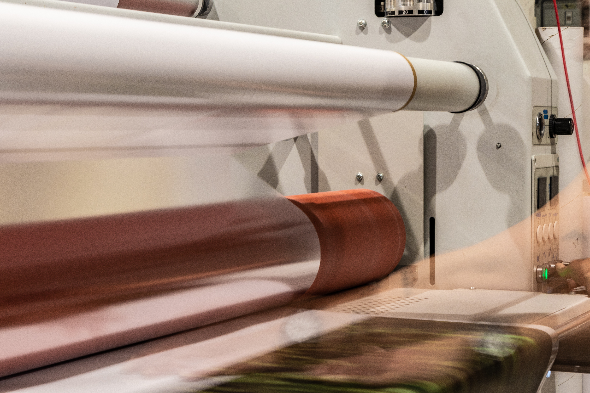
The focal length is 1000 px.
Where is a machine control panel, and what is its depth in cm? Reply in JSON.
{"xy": [545, 214], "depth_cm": 150.4}
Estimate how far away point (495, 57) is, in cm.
147.3
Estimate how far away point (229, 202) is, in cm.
119.9
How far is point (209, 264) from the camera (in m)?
1.130
